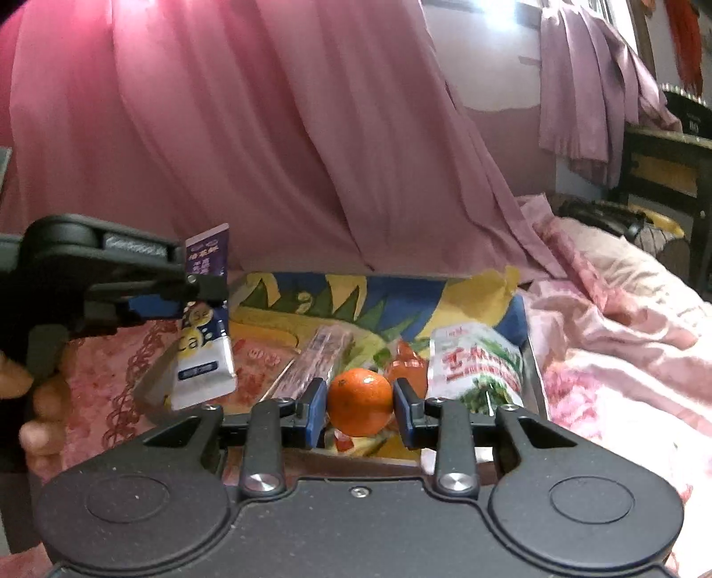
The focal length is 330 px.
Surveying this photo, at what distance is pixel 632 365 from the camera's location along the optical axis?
25.9 cm

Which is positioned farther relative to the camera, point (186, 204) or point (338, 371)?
point (186, 204)

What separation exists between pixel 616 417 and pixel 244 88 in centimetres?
67.7

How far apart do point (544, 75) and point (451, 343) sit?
733 millimetres

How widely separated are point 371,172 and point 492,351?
42.4cm

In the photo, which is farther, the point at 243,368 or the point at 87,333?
the point at 243,368

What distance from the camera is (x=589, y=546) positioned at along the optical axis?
1.28 inches

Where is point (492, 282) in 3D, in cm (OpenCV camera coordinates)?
(15.4, -2.8, 36.5)

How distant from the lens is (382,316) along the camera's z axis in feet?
1.28

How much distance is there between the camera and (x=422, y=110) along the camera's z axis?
495mm

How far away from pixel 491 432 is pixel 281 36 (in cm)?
58.7

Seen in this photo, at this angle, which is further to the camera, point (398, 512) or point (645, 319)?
point (645, 319)

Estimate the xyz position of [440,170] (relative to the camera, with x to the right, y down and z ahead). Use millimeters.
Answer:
(143, -240, 542)

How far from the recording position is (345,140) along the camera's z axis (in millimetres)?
514

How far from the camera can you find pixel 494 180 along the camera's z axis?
20.25 inches

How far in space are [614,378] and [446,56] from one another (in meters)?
0.66

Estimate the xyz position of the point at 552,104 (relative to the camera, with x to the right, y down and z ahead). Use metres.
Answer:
(0.448, -0.472, 0.571)

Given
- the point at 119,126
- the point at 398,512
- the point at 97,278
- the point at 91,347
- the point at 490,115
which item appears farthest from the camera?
the point at 490,115

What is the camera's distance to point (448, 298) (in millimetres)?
391

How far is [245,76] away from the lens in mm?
448

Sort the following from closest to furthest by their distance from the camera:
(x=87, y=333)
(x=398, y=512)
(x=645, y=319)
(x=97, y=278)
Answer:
(x=398, y=512), (x=97, y=278), (x=87, y=333), (x=645, y=319)

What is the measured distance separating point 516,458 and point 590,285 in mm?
415

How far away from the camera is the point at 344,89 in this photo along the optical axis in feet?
1.59
